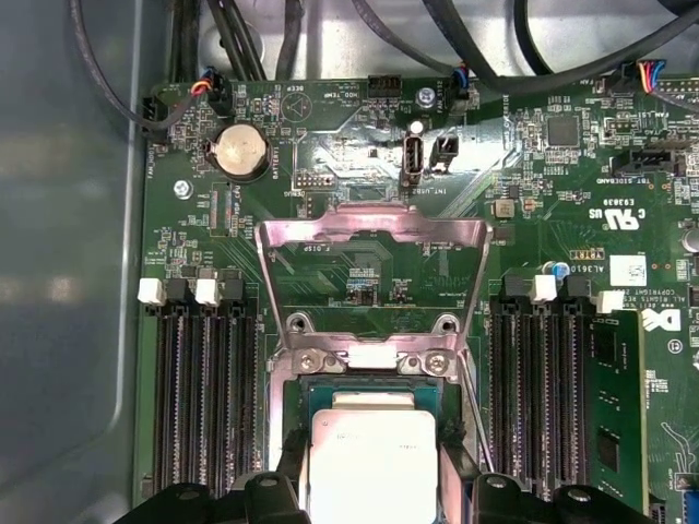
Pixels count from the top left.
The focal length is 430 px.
> Of the motherboard at column 327, row 143 and the cpu at column 371, row 465, which sits deeper in the scene?
The motherboard
> From where the camera stands, is the point at column 67, row 392 or the point at column 651, row 402 closer?
The point at column 67, row 392
> Not the pixel distance, the real one: how far is the motherboard at column 327, row 143 from the point at column 651, row 402? Round it.
Roughly 6 inches
> Say whether the point at column 212, row 276 is located less than 10 inches from the camera that shot this.
Yes
> How distant is the point at column 212, row 276 from the cpu at column 371, row 465? Round it.
Roughly 4 inches
> At what distance from the camera does the point at column 678, row 19 appear? Round it.
Roughly 6 inches
